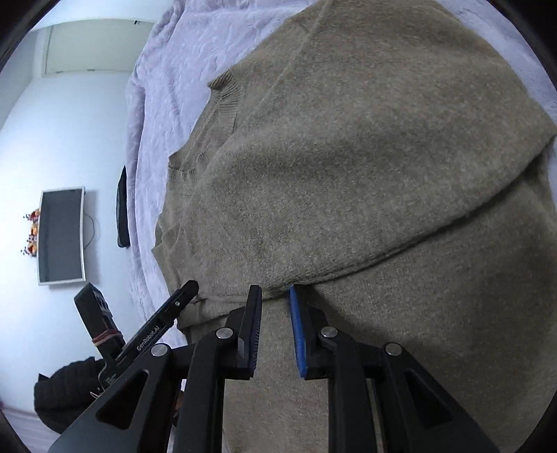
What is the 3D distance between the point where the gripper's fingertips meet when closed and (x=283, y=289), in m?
0.007

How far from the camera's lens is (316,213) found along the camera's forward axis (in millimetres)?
109

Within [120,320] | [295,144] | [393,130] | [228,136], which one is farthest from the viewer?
[120,320]

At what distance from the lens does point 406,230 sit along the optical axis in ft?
0.247

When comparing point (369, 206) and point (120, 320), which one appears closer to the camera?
point (369, 206)

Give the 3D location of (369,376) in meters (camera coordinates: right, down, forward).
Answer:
(0.037, 0.053, 0.064)

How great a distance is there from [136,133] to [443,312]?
2.802 ft

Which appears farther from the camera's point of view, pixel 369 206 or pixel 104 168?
pixel 104 168

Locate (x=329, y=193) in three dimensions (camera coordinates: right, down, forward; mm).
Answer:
(28, -22, 103)

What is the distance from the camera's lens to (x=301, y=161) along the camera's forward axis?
4.20 inches

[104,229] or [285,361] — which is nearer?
[285,361]

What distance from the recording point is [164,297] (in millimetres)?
364

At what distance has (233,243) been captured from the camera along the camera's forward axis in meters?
0.159

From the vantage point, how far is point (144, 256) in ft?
1.486

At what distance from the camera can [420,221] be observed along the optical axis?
7.0 centimetres

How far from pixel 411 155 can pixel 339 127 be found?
36mm

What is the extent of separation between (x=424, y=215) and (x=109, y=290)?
1.721m

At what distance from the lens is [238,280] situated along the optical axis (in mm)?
159

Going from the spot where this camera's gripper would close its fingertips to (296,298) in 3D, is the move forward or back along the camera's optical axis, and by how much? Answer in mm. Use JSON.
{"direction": "back", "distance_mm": 22}

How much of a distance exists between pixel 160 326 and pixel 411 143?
238 millimetres

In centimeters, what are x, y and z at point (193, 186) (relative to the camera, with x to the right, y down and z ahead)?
(-9.0, -5.7, 22.5)

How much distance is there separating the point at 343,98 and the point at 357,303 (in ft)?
0.341

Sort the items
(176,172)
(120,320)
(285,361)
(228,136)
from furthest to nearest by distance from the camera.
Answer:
(120,320) > (176,172) > (228,136) > (285,361)

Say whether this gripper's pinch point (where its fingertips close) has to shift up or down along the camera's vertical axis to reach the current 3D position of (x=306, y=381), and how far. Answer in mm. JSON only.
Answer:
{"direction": "down", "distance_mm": 58}

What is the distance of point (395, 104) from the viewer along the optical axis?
0.071 meters

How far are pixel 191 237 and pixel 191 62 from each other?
295mm

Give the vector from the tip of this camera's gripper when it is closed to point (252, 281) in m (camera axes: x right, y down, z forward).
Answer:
(-0.015, -0.006, 0.017)
